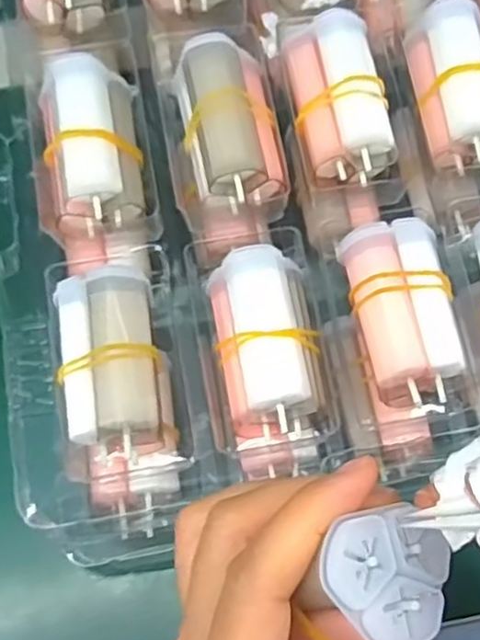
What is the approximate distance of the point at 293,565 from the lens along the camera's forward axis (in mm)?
159

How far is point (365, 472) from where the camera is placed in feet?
0.55

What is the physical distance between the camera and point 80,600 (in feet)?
0.90

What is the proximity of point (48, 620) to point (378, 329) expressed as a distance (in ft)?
0.58

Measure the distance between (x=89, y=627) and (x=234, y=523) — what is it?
0.434ft

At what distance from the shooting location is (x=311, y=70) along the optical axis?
0.953 ft

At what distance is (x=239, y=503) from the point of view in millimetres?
181

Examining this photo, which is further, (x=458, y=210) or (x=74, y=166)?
(x=458, y=210)

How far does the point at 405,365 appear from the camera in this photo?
23.5 centimetres

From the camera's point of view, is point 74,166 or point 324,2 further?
point 324,2

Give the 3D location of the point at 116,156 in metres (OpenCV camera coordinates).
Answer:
(-0.047, -0.062, 0.282)

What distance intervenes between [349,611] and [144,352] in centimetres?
12.6

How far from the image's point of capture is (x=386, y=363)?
0.783 ft

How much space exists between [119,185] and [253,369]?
9.2cm

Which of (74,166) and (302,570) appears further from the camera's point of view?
(74,166)

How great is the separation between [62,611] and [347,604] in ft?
0.54

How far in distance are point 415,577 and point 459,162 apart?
0.616ft

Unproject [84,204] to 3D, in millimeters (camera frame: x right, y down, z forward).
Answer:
(-59, -43, 280)

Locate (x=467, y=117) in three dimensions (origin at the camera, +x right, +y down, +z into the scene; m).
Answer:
(0.092, -0.080, 0.277)

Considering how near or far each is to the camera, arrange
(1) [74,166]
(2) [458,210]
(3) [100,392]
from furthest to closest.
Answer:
(2) [458,210] → (1) [74,166] → (3) [100,392]

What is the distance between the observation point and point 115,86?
29.9cm

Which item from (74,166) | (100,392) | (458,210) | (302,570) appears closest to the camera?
(302,570)

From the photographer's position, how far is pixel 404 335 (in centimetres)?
23.9
